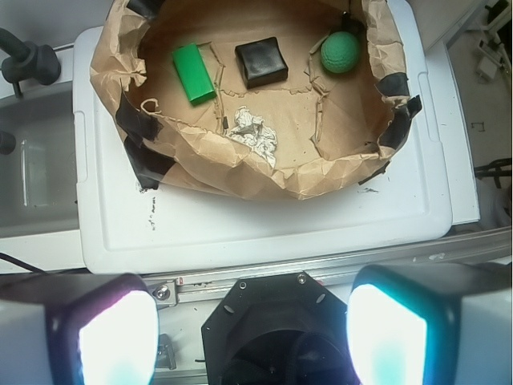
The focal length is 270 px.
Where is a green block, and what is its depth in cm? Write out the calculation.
Location: (193, 73)
Edges: (180, 79), (206, 69)
Apparent size = √((206 - 180)² + (79 - 69)²) = 28 px
True size ≈ 3.1 cm
Depth = focal length × true size / apparent size = 270 × 3.1 / 28 = 29.9 cm
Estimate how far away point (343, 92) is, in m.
0.285
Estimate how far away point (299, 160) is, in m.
0.285
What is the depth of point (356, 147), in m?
0.281
